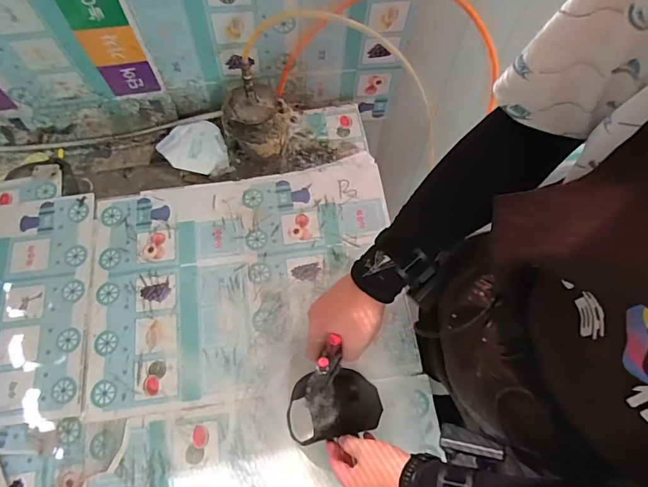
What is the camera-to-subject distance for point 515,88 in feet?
1.056

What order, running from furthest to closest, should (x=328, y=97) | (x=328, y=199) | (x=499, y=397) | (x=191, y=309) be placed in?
(x=328, y=97)
(x=328, y=199)
(x=191, y=309)
(x=499, y=397)

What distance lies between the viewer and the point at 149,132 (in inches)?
33.68

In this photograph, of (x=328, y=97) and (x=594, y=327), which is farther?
(x=328, y=97)

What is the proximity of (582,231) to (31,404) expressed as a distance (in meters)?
0.790

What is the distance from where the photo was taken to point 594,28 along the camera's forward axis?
26.9 cm

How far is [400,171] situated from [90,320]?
746mm

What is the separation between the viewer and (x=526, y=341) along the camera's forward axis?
0.394m

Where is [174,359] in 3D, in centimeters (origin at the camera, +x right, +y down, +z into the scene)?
(-24.2, 18.7, 69.9)

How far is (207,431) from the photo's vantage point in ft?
2.166

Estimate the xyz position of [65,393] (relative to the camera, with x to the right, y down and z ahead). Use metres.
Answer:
(-0.411, 0.239, 0.685)

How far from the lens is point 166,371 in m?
0.691

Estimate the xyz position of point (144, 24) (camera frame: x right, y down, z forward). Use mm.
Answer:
(-282, -343, 675)

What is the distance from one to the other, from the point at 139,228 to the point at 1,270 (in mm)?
246

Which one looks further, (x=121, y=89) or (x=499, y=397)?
(x=121, y=89)

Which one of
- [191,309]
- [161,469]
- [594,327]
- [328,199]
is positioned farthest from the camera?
[328,199]

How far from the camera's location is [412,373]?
69.0 cm

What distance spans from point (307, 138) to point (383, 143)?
0.242 m

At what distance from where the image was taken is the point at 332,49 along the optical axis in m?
0.780

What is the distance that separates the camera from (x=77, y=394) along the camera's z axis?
684 millimetres

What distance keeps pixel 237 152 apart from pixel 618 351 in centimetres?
69.4

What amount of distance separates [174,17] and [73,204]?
15.11 inches

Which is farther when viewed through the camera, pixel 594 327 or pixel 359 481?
pixel 359 481
